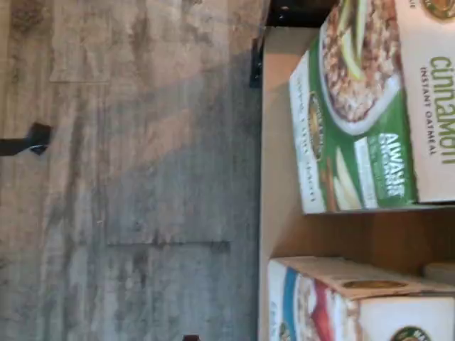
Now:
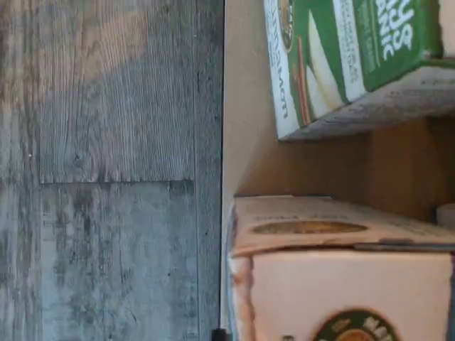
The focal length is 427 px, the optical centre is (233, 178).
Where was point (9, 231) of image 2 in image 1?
[79, 284]
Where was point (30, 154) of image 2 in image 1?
[99, 221]
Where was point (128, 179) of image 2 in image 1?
[177, 240]
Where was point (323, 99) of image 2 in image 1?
[347, 201]
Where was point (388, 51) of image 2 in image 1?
[391, 193]
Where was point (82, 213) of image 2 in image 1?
[139, 269]
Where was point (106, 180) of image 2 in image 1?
[159, 242]
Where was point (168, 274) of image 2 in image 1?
[208, 321]
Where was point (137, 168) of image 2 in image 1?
[185, 232]
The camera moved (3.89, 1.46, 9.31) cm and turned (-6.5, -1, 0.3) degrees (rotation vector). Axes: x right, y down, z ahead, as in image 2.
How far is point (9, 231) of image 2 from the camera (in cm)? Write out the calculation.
Same point in image 1: (79, 284)
Lens distortion: small
With the camera's turn undone = (79, 284) rotated by (6.5, 1, -0.3) degrees = (91, 234)
Shift in x = 91 - 9 = 82 px
Pixels from centre = 91 - 233 = -142 px
Depth = (focal length * move right - pixels from centre * move ahead) / shift = (427 * 3.89 - (-142) * 9.31) / 82 = (1661.03 - (-1322.02)) / 82 = 2983.05 / 82 = 36.4 cm
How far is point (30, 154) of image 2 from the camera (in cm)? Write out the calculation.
Same point in image 1: (99, 221)
Lens distortion: small
With the camera's turn undone = (99, 221) rotated by (6.5, 1, -0.3) degrees = (108, 173)
Shift in x = 108 - 30 = 78 px
Pixels from centre = 108 - 233 = -125 px
Depth = (focal length * move right - pixels from centre * move ahead) / shift = (427 * 3.89 - (-125) * 9.31) / 78 = (1661.03 - (-1163.75)) / 78 = 2824.78 / 78 = 36.2 cm
